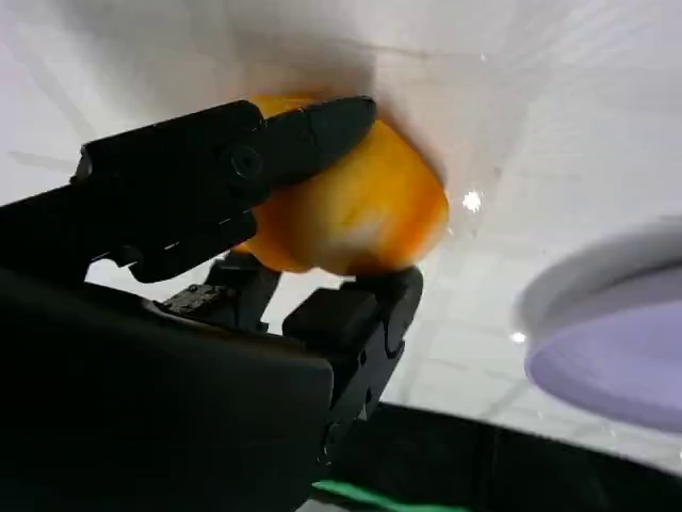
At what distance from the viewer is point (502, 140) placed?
131 millimetres

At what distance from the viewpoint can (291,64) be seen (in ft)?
0.424

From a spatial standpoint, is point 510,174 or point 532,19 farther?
point 510,174

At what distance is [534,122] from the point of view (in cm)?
12.3

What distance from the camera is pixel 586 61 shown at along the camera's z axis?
10.5 centimetres

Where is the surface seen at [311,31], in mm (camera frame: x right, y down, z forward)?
(-8, -64, 118)

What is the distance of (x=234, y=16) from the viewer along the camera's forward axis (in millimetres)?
121

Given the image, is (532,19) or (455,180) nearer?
(532,19)

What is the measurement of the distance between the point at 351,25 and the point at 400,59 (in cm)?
1.7

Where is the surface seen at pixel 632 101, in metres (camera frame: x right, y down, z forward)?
(0.078, -0.041, 0.110)

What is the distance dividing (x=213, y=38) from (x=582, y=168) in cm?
12.3

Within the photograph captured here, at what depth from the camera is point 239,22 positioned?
122 millimetres

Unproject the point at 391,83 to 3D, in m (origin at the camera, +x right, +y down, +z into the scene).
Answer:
(0.015, -0.052, 0.125)

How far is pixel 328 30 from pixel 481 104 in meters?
0.049

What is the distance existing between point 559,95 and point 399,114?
0.046 m

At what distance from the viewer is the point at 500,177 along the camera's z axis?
0.470 ft

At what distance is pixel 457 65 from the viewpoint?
11.5cm

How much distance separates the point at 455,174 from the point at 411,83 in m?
0.038

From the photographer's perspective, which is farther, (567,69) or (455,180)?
(455,180)

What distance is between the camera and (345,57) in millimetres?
122

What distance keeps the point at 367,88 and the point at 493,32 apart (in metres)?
0.039
